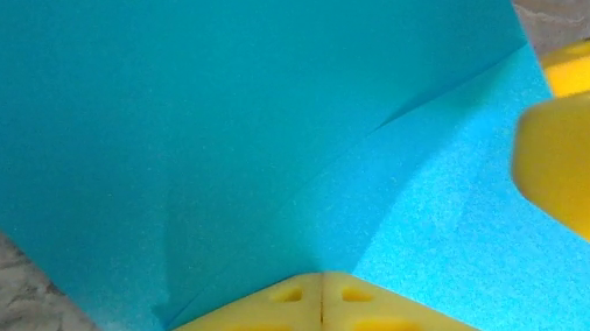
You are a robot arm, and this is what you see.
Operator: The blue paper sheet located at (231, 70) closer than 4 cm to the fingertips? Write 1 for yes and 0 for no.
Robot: 0
